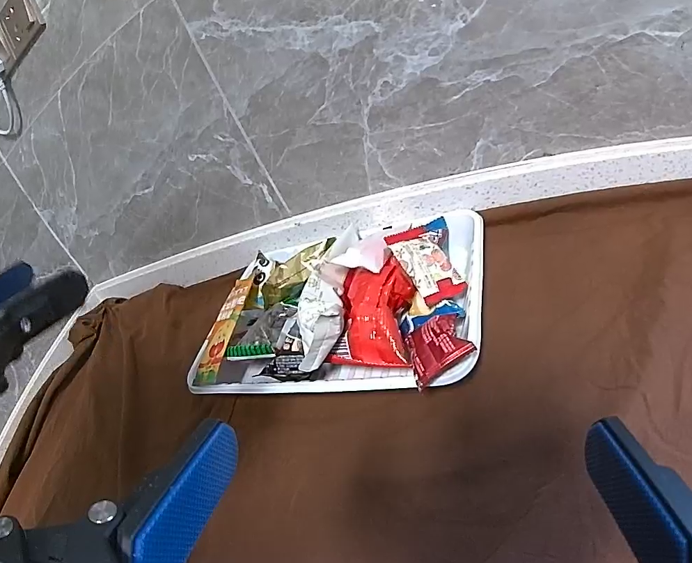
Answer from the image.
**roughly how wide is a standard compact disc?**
a standard compact disc is about 12 centimetres across.

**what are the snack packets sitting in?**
the snack packets are sitting in a white tray.

**How far does the camera sit from the white ledge near (617, 158)? Report lengths in mm.**
316 millimetres

**How far away from the viewer does the spot near (440, 350) sit? Report lengths in mm.**
266 millimetres

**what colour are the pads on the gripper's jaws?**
the pads on the gripper's jaws are blue.

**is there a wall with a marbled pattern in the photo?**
yes, there's a wall with a marbled pattern behind the ledge.

